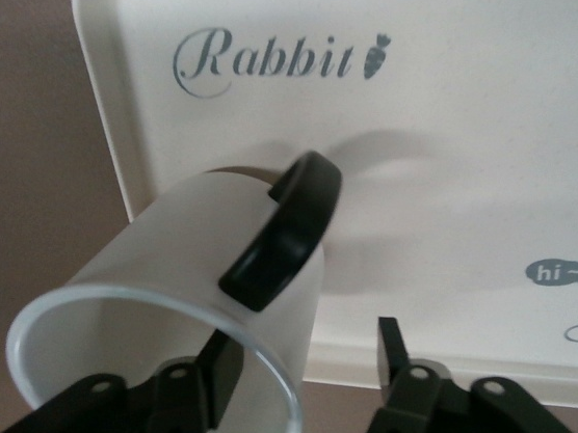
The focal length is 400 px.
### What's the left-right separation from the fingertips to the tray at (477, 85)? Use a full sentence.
The TCP must translate sideways to align with the tray, by 65 mm to the right.

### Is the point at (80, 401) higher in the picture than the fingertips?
No.

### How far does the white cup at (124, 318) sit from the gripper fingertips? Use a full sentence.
The distance from the fingertips to the white cup is 78 mm.

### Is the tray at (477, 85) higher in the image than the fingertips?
Yes.

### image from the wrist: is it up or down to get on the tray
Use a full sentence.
To line up on the tray, the camera view shows the gripper should go up.

